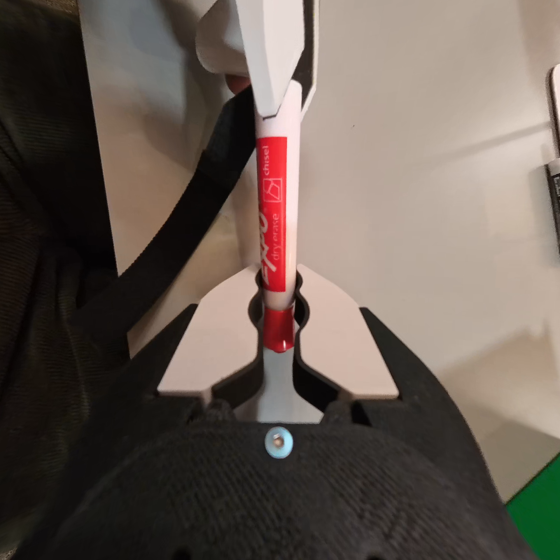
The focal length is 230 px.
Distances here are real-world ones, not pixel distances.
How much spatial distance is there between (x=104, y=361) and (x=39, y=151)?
17.4 centimetres

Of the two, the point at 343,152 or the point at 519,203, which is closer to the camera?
the point at 343,152

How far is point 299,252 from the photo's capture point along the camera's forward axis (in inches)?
6.34

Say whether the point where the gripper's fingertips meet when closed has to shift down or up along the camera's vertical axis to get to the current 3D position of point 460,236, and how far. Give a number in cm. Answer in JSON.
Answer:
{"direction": "up", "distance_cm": 3.3}

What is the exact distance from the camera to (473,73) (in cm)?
23.6

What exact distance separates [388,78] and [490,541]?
0.271 metres

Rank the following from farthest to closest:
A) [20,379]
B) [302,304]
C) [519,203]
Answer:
[519,203] → [20,379] → [302,304]

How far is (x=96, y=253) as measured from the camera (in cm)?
22.2

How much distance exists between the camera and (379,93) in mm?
193

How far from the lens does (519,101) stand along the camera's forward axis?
26.1cm

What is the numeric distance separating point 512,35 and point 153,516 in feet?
1.565

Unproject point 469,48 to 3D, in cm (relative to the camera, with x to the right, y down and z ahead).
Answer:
(19.0, -23.2, 23.6)

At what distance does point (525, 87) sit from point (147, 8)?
15.07 inches

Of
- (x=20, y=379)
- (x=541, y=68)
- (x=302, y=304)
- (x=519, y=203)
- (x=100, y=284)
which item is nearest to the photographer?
(x=302, y=304)

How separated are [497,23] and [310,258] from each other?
0.351m

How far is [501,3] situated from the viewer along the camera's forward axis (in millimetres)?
259

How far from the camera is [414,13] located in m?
0.212

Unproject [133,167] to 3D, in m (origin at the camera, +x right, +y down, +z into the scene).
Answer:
(-0.080, -0.062, 0.129)

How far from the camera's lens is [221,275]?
0.142 meters

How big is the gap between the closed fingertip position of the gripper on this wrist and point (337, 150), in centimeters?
10.5

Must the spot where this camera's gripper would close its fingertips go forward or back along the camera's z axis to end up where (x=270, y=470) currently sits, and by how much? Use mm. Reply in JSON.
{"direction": "back", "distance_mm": 99}

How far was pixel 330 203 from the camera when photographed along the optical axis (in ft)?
0.563

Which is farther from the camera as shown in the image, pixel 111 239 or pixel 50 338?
pixel 111 239

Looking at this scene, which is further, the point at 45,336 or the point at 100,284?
the point at 100,284

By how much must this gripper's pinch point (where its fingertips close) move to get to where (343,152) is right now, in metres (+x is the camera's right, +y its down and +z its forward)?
(0.048, -0.089, 0.032)

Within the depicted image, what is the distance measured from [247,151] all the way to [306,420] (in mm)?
165

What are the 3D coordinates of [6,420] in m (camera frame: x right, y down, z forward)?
(-0.178, 0.091, 0.153)
